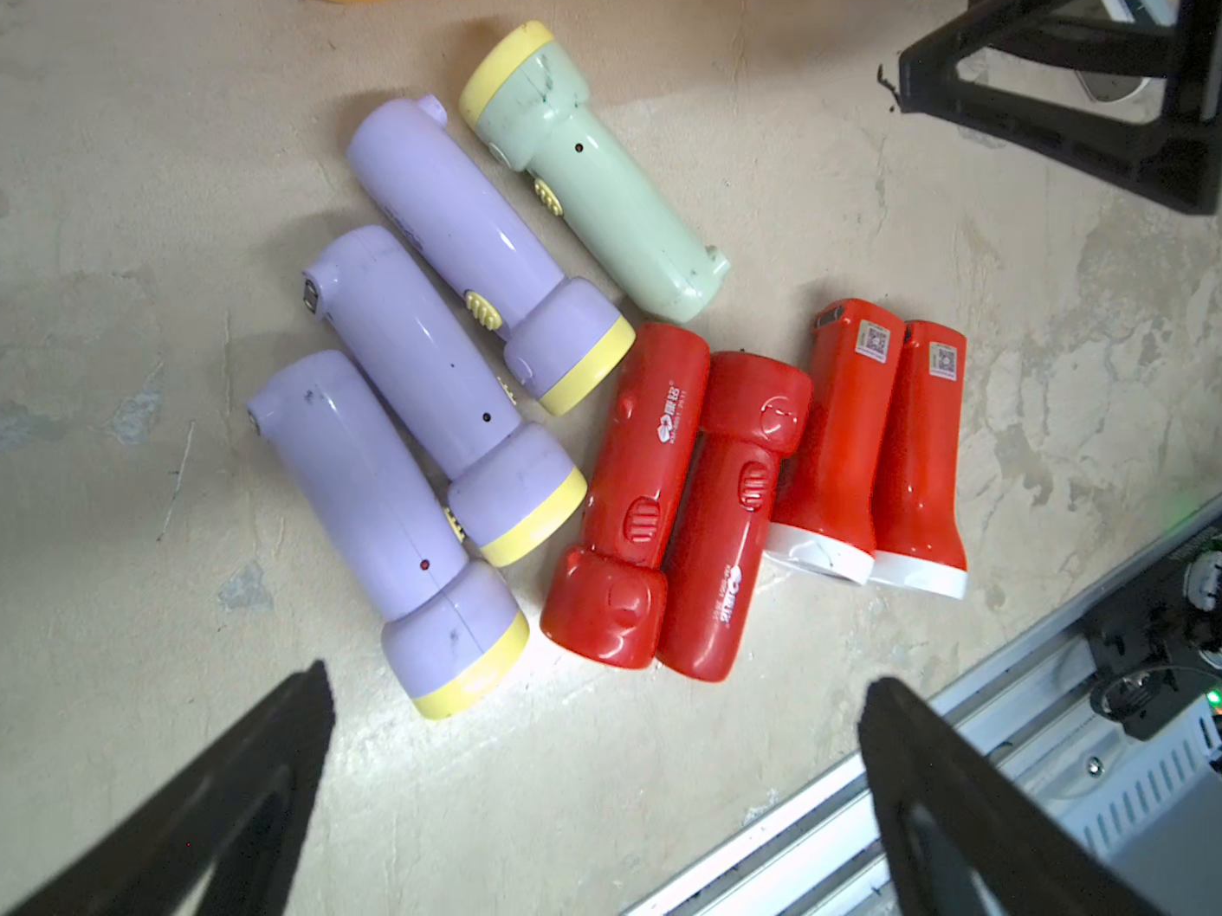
Prompt: To grasp the red flashlight at (x=757, y=402), what opening width is needed? Give it in centimetres.
Response: 3.2

Prompt: Measure the straight-line distance from the lilac flashlight at (x=554, y=319) to the red flashlight at (x=757, y=402). Give it in centimetres.
Response: 8.5

Prompt: I'd like the distance from the camera to the red flashlight at (x=757, y=402). Give it in centimetres.
Response: 22.7

